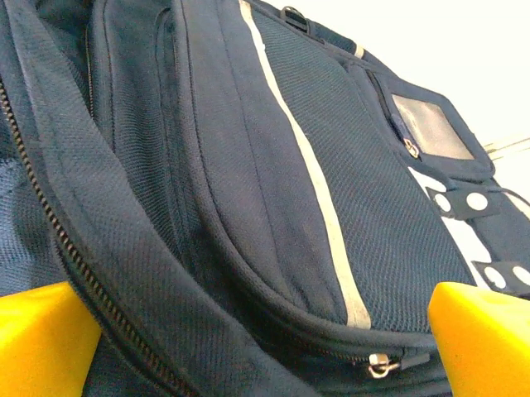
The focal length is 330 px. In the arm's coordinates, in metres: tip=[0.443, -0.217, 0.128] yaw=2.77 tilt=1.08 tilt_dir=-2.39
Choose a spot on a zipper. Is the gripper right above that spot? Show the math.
Zipper: pixel (151, 359)
Spot straight below the gripper: (222, 303)
Offset right in the image ≈ -0.029 m
Offset up in the image ≈ -0.017 m
Image right, in the arm's axes = (cos(yaw), sin(yaw)) = (cos(2.77), sin(2.77)) = (-0.932, 0.363)
Image up, in the arm's axes = (-sin(yaw), cos(yaw)) = (-0.363, -0.932)
Move = offset right · image right + offset up · image up = -0.029 · (-0.932, 0.363) + (-0.017) · (-0.363, -0.932) = (0.033, 0.005) m
Target = tip + move = (0.443, -0.217) + (0.033, 0.005) = (0.476, -0.212) m
Distance to move = √(0.033² + 0.005²) = 0.033 m
Lined up (within 0.02 m)? 0.033 ≥ 0.02, so no
